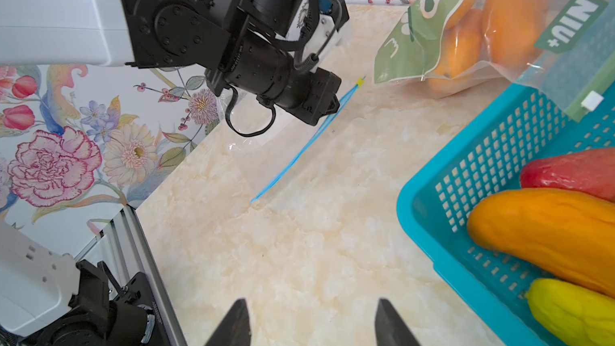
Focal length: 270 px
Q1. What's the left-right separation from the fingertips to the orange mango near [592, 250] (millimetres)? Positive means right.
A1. +206

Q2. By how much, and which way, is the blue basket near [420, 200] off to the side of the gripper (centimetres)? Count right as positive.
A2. +9.4

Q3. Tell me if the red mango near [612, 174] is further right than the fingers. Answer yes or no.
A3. Yes.

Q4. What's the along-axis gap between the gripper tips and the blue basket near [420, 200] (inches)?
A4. 5.8

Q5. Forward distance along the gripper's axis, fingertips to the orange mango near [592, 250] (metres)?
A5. 0.094

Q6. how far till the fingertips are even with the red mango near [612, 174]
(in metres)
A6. 0.145

